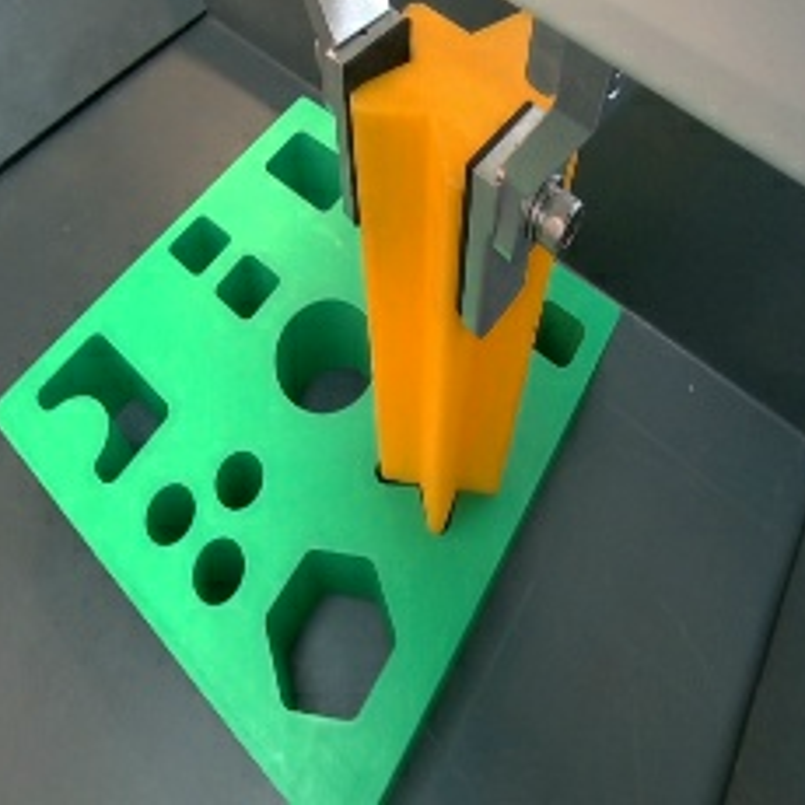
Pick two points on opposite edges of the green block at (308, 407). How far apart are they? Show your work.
True size: about 22.4 cm
Opposite edges: (149, 249), (486, 585)
Size in pixels = sqrt((486 - 149)^2 + (585 - 249)^2) = 476 px
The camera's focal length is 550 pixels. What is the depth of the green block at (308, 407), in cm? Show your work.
Distance = focal length * true size / size in pixels = 550 * 22.4 / 476 = 25.9 cm
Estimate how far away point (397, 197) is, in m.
0.139
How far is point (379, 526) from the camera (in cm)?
23.6
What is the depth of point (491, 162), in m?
0.112
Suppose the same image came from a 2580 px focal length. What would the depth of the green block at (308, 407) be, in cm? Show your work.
Distance = focal length * true size / size in pixels = 2580 * 22.4 / 476 = 121.4 cm
